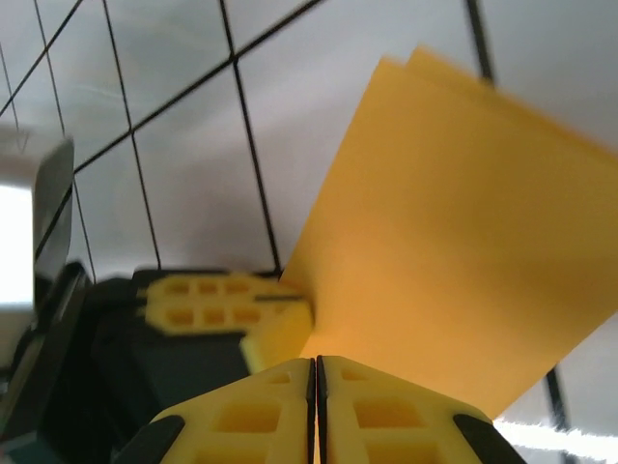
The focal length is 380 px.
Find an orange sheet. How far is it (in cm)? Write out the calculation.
Location: (454, 260)
Edges: (324, 185), (611, 314)
Apparent span = √((611 − 324)² + (314 − 185)²) = 315 px
True span ≈ 9.9 cm
Depth = focal length × true span ÷ apparent span = 380 × 9.9 ÷ 315 = 11.9 cm
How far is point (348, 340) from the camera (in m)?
0.155
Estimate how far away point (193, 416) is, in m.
0.064
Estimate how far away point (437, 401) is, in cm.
6.7
